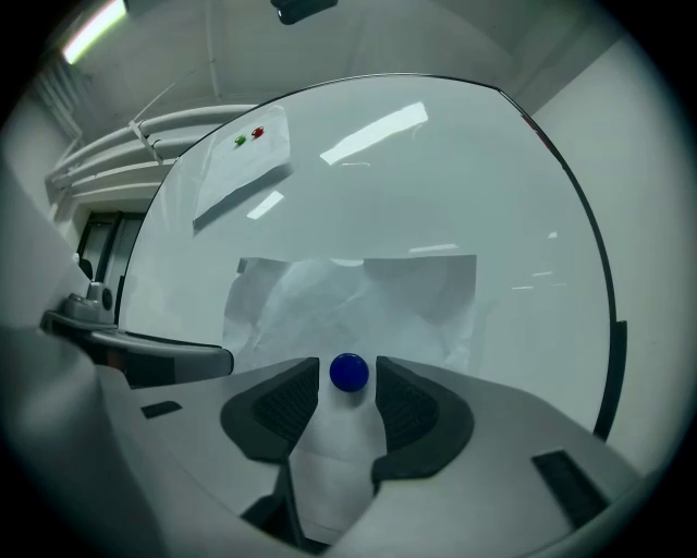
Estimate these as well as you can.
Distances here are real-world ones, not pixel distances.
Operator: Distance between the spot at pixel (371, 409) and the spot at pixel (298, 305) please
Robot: 10.3 cm
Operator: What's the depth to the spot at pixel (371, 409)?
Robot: 10.5 cm
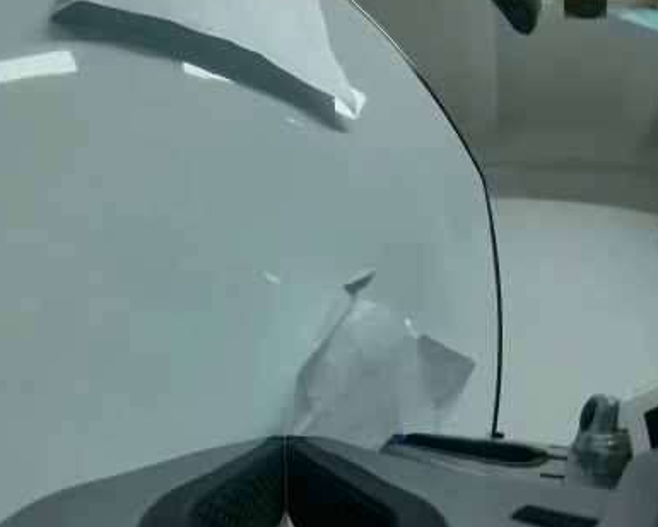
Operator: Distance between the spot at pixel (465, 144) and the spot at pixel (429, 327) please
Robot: 57.3 cm
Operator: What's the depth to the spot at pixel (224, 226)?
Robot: 10.3 cm
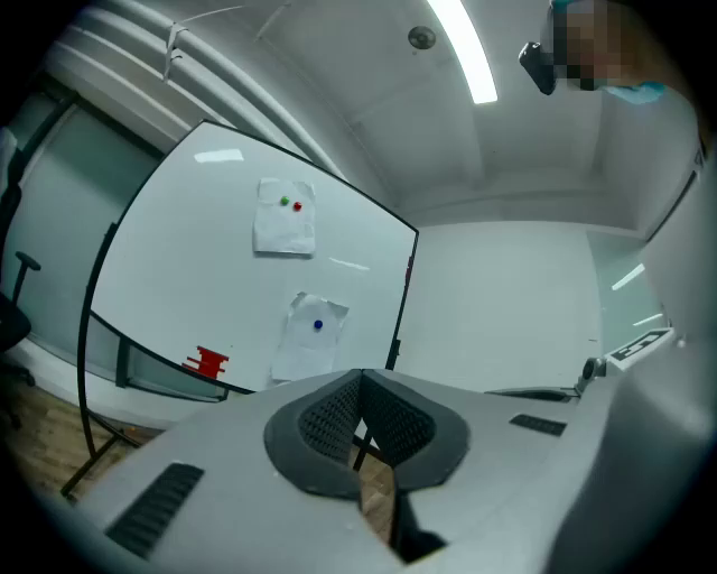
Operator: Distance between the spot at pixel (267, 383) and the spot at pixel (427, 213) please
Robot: 247.8 cm
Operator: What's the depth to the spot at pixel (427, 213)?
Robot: 215.1 cm
